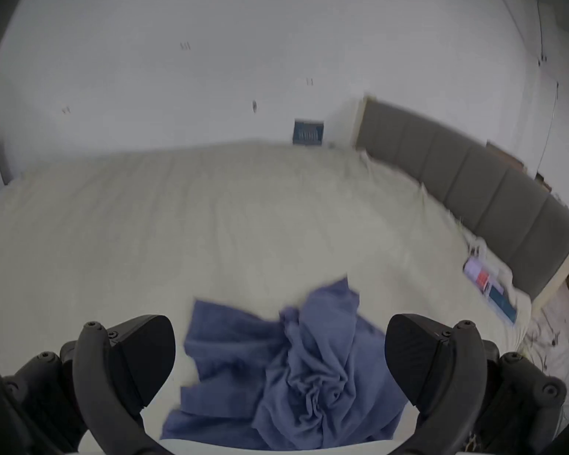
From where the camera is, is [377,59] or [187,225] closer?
[187,225]

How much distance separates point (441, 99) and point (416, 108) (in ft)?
1.097

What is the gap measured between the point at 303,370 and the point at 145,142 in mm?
1076

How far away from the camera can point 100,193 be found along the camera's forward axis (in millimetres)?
462

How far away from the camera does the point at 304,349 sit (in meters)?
0.235

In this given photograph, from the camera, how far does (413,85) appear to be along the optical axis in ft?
3.370

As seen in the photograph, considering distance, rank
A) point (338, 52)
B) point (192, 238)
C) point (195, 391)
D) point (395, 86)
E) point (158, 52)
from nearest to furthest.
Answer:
point (195, 391) → point (192, 238) → point (158, 52) → point (338, 52) → point (395, 86)

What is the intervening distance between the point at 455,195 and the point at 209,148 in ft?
3.266

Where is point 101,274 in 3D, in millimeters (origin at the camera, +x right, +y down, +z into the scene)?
(-337, 93, 283)

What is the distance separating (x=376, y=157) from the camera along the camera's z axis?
93.7 cm

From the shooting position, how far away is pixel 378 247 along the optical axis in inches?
18.25

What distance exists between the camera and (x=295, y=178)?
2.218ft

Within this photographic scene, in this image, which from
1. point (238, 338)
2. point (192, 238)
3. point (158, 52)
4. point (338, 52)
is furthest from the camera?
point (338, 52)

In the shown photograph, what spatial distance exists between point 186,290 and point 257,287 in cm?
12.1

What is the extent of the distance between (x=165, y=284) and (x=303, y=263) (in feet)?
0.837

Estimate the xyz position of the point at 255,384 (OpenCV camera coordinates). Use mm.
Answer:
(-36, 201, 218)

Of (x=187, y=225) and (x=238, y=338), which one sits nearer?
(x=238, y=338)

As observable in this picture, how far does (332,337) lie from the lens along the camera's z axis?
0.240m

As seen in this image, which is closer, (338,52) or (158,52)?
(158,52)

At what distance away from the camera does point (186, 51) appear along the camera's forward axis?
0.616 m

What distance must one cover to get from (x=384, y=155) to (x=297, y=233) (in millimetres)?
714

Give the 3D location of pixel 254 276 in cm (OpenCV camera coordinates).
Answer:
(-5.4, 8.7, 36.2)

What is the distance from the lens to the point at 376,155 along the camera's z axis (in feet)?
3.073
